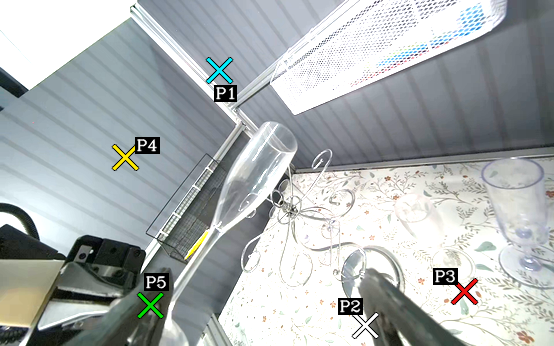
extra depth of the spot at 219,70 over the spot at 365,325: 0.34m.
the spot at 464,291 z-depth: 0.37m.
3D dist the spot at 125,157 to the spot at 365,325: 0.87m.
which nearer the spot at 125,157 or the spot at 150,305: The spot at 150,305.
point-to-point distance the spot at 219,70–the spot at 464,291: 0.92m.
